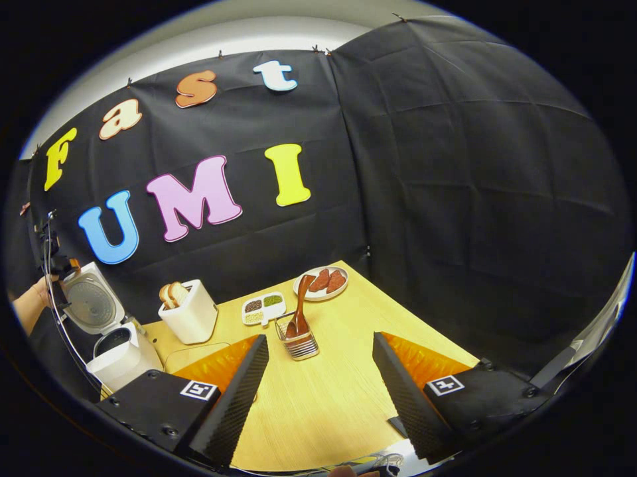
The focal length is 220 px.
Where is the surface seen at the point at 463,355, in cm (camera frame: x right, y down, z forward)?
(30.9, 27.9, 30.4)

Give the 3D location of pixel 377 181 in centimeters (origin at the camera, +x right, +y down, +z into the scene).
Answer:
(27.9, -30.7, 95.3)

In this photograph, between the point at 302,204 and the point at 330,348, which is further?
the point at 302,204

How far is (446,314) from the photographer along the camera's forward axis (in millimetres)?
805

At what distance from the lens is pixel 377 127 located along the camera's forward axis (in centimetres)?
82.4

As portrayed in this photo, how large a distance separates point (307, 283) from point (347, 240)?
1.891 ft

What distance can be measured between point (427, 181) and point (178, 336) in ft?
3.634

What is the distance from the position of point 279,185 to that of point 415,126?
0.647 m

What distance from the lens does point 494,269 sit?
1.877ft

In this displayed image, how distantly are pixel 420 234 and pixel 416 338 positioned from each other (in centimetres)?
56.7

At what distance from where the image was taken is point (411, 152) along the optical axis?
74.1cm

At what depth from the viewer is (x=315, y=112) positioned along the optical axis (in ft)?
2.930

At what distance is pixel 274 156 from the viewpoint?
861 mm

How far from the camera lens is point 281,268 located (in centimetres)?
97.4

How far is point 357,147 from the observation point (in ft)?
3.147

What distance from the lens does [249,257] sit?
906 mm

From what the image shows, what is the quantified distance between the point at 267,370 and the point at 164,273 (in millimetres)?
693

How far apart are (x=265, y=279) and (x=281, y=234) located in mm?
251

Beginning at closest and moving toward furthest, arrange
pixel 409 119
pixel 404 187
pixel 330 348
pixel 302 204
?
pixel 330 348 → pixel 409 119 → pixel 404 187 → pixel 302 204

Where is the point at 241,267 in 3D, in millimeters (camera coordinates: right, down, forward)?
(-346, 149, 899)

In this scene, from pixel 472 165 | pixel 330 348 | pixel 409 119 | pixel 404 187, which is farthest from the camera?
pixel 404 187

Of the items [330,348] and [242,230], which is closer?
[330,348]

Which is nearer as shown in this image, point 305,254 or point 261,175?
point 261,175
